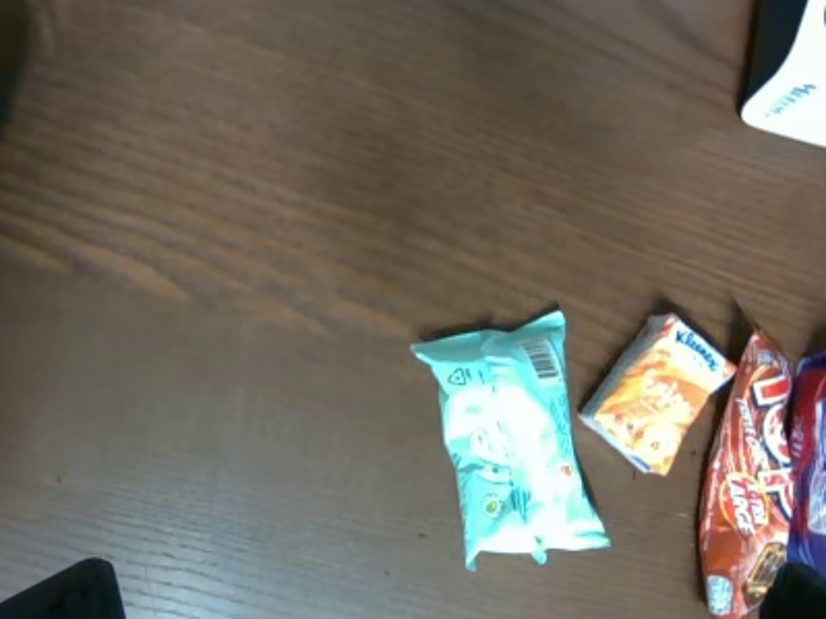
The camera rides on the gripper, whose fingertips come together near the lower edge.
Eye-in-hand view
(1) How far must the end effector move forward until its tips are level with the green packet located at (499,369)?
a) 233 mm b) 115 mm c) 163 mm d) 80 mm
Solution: a) 233 mm
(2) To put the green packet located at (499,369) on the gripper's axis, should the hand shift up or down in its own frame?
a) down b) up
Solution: a) down
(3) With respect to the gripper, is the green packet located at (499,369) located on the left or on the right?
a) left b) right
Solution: b) right
